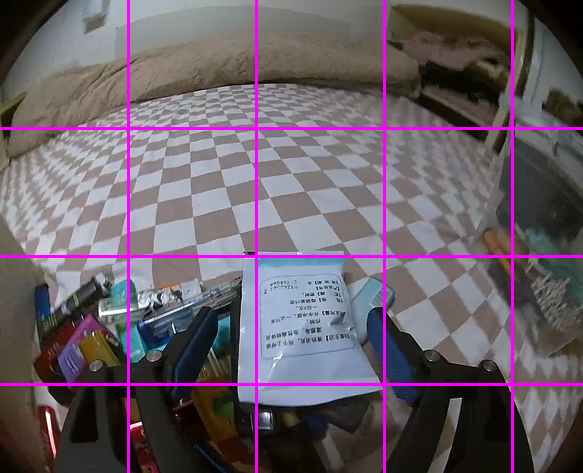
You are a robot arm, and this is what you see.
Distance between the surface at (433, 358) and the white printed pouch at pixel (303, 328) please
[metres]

0.063 m.

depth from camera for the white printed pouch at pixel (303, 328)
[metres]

0.106 m.

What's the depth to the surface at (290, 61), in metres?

0.566 m.

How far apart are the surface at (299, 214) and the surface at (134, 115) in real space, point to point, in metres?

0.603 m.

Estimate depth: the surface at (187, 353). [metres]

0.072 m.

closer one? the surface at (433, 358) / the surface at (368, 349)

The surface at (433, 358).

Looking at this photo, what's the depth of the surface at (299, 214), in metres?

0.211 m.

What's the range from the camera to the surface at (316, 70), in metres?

0.602 m.

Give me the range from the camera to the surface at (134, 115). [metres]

0.421 m.

